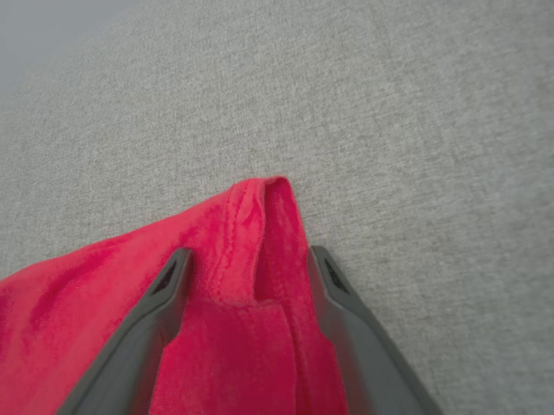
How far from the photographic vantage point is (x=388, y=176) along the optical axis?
4.09 inches

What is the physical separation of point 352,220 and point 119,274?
95 millimetres

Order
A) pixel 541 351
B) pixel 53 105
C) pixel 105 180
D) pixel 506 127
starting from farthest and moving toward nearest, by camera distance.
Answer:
pixel 53 105
pixel 105 180
pixel 506 127
pixel 541 351

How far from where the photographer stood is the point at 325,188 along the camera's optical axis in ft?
0.35

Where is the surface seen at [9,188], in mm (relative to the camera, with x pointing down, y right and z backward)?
(-13, -177, -169)

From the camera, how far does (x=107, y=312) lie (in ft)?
0.34

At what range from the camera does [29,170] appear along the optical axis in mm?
169

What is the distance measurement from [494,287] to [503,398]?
0.03 m

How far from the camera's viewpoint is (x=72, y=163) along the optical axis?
0.16 m

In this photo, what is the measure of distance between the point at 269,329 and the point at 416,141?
0.270ft

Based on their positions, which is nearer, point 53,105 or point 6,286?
point 6,286

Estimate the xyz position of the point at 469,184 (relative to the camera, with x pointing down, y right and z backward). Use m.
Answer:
(-0.007, 0.061, -0.097)

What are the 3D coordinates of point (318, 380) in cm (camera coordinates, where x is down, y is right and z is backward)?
(5.4, 1.3, -8.6)

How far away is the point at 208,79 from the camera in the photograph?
0.493 feet

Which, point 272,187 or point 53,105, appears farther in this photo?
point 53,105

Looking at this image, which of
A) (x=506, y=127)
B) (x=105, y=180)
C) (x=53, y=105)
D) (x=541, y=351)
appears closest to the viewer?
(x=541, y=351)

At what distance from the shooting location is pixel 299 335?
92 millimetres

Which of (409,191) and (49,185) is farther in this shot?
(49,185)

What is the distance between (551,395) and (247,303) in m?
0.09

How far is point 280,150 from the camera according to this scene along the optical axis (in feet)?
0.39

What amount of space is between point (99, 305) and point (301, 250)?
0.09 meters

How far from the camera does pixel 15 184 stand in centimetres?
16.9

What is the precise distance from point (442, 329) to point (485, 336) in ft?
0.04
